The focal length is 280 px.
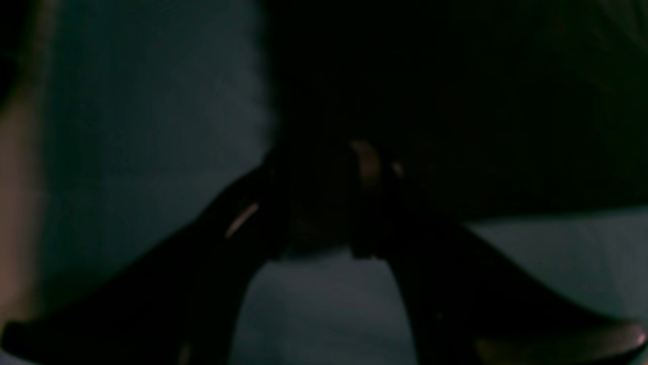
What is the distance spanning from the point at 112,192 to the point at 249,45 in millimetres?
136

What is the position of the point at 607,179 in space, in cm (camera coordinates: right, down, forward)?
(21.5, -0.5, 21.0)

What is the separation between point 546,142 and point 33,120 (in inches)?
14.36

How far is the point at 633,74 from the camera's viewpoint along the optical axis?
9.03 inches

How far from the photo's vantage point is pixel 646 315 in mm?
196

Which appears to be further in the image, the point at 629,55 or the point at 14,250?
the point at 629,55

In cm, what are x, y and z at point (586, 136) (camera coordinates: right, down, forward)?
(20.3, -3.9, 21.4)

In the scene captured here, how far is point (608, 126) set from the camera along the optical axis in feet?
0.71

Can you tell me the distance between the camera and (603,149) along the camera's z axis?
0.21 metres

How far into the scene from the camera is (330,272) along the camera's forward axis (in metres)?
0.18

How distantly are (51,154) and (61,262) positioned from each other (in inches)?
2.76

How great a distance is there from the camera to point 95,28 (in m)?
0.19

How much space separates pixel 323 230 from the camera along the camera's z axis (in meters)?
0.18

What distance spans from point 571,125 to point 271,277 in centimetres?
25.5

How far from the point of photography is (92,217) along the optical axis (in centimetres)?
17.3

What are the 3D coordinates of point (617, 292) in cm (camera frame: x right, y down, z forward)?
(21.0, 7.8, 19.6)

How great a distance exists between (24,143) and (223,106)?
130mm

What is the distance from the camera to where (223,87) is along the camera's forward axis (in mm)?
193

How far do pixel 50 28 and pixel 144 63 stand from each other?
0.07 m
